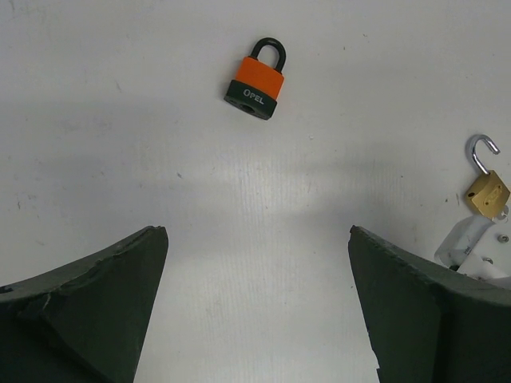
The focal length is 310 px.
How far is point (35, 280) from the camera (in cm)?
8.2
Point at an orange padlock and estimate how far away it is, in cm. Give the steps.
Position in the image: (254, 89)
Opposite edges: (246, 112), (275, 39)
Size in pixels = sqrt((275 - 246)^2 + (112 - 39)^2) = 79 px
True size ≈ 7.3 cm
Depth = focal length * true size / size in pixels = 310 * 7.3 / 79 = 28.6 cm
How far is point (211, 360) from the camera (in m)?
0.311
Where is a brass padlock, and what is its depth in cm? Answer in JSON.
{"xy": [487, 197], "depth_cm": 35.8}
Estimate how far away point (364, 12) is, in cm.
31.7
